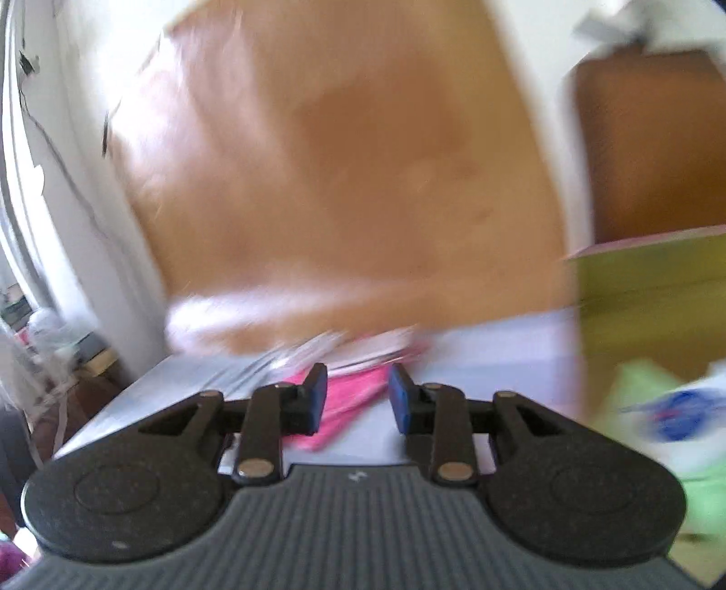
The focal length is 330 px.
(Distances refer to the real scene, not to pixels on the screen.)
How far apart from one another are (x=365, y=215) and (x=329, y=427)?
24.6 centimetres

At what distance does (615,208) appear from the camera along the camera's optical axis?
0.847 ft

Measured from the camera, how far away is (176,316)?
2.162 ft

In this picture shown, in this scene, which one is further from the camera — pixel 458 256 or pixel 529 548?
pixel 458 256

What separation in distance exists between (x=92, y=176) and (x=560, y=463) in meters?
0.966

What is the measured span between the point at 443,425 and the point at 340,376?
10.87 inches

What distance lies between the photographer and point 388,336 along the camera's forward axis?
38.6 centimetres

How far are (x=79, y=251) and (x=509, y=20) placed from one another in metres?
0.937

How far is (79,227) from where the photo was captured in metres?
0.617

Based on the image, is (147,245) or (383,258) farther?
(147,245)

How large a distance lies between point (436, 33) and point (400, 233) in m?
0.235

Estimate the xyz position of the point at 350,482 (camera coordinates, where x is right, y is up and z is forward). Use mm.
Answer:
(-1, -34, 53)

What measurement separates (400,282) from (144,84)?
1.783 ft

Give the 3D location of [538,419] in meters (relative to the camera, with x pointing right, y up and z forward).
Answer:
(0.046, -0.033, 0.072)

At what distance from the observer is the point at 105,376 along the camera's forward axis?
638mm

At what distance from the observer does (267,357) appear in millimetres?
479

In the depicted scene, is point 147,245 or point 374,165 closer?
point 374,165

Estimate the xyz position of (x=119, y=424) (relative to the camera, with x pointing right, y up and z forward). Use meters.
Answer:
(-0.412, -0.232, 0.440)

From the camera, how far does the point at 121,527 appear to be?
0.033 meters

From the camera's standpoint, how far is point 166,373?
56.4 centimetres

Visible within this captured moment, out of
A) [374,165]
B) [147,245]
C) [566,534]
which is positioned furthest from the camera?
[147,245]

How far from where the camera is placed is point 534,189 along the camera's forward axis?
1.009 feet

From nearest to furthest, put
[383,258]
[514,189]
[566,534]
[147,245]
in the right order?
[566,534] < [514,189] < [383,258] < [147,245]
